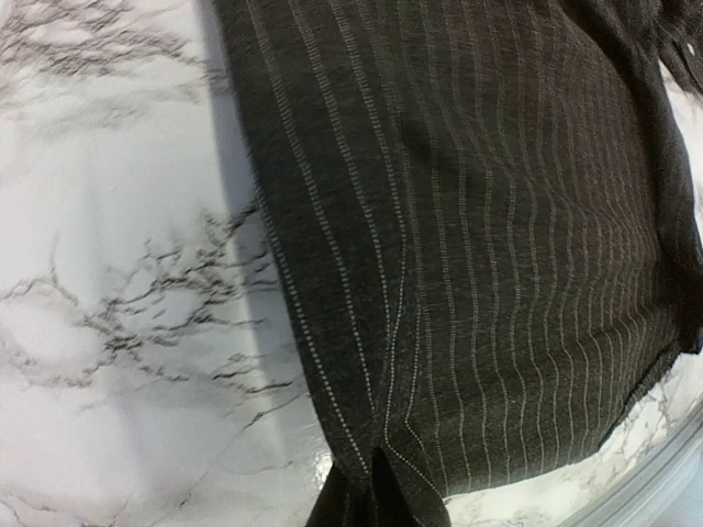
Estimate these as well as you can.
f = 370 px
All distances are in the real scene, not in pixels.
Question: Could you work out the distance between the spot at (57, 164) and the spot at (461, 286)?
Answer: Around 170 millimeters

Question: How far off is the spot at (113, 145) from the spot at (568, 233)?
Answer: Around 204 millimeters

Question: For this photo, is the spot at (512, 491) or the spot at (113, 145) closer to the camera?
Answer: The spot at (113, 145)

Question: What's the camera's distance to the spot at (565, 22)?
Answer: Around 160 millimeters

